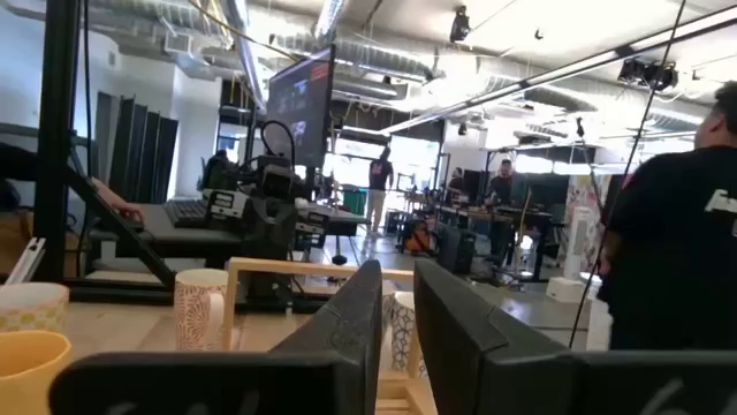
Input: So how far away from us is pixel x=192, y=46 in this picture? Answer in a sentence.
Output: The camera sees pixel x=192, y=46 at a depth of 4.21 meters.
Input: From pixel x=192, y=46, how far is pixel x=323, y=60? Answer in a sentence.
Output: Measured point to point, pixel x=192, y=46 and pixel x=323, y=60 are 3.79 meters apart.
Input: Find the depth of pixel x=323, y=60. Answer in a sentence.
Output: Pixel x=323, y=60 sits 1.19 meters from the camera.
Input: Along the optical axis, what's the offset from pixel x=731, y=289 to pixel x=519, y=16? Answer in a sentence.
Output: Depth-wise, pixel x=519, y=16 exceeds pixel x=731, y=289 by 2.56 meters.
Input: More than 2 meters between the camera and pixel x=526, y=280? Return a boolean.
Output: true
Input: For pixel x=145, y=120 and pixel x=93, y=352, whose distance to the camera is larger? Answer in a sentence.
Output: Of pixel x=145, y=120 and pixel x=93, y=352, the camera is farther from pixel x=145, y=120.
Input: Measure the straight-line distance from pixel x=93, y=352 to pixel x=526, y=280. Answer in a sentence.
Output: The Euclidean distance from pixel x=93, y=352 to pixel x=526, y=280 measures 5.31 meters.
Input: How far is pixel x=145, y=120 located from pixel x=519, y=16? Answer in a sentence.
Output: Going straight from pixel x=145, y=120 to pixel x=519, y=16 covers 3.68 meters.
